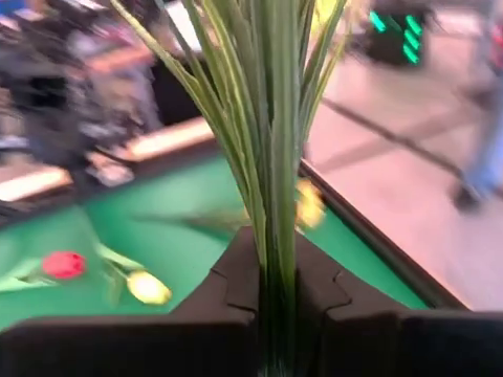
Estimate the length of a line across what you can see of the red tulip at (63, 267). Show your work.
Actual size ≈ 4.0 cm
Endpoints: (63, 251), (63, 279)
Size in the image = 279 - 251 = 28 px
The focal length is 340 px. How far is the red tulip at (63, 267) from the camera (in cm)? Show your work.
Depth = focal length × actual size / size in the image = 340 × 4.0 / 28 = 48.6 cm
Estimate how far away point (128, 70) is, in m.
1.838
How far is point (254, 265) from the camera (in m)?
0.077
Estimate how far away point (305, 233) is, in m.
0.489
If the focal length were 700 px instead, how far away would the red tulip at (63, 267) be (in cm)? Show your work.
Depth = focal length × actual size / size in the image = 700 × 4.0 / 28 = 100.0 cm
